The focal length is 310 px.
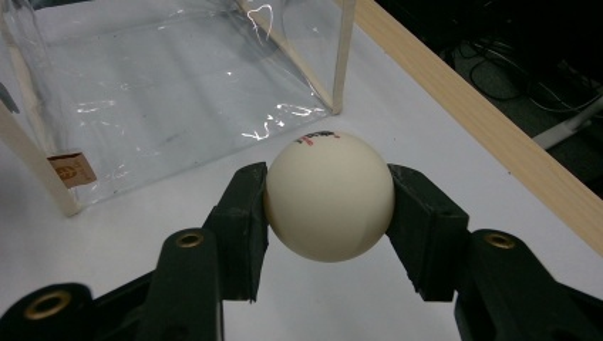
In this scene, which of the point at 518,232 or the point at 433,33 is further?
the point at 433,33

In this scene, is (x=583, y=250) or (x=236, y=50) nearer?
(x=583, y=250)

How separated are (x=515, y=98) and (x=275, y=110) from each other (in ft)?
4.842

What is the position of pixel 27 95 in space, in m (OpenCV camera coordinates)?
(-0.242, -0.066, 0.272)

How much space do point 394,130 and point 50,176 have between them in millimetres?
284

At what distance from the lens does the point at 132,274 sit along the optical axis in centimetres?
20.7

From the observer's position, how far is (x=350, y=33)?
25.6 cm

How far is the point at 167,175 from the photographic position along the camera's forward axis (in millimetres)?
251

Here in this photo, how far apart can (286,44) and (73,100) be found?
22.6cm

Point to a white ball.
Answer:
(327, 193)

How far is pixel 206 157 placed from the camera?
267 millimetres

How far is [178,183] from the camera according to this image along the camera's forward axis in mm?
249

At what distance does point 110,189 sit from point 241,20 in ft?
0.835

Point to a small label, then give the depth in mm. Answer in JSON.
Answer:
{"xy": [73, 171], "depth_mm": 196}

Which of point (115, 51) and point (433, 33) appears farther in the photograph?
point (433, 33)

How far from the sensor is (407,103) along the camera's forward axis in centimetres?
34.2

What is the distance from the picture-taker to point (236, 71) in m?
0.332

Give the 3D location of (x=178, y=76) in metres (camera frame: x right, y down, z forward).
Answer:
(-0.125, -0.096, 0.315)

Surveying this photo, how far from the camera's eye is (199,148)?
0.885 feet
